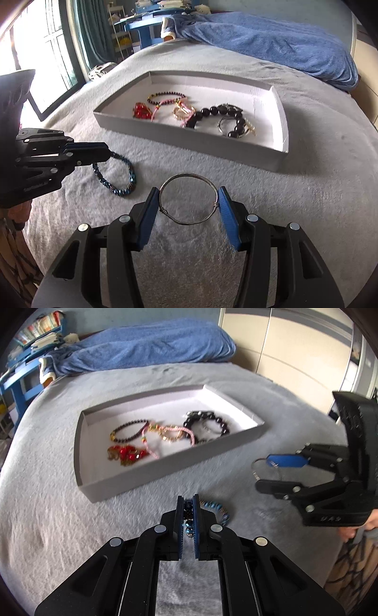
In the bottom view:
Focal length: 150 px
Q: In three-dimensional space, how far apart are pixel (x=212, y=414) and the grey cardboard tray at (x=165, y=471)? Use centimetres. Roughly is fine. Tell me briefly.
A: Straight line: 15 centimeters.
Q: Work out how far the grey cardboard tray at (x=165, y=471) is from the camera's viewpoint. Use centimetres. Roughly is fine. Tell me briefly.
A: Roughly 17 centimeters from the viewpoint.
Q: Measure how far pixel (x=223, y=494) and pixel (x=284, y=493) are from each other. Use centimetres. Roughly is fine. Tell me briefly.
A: 7 centimeters
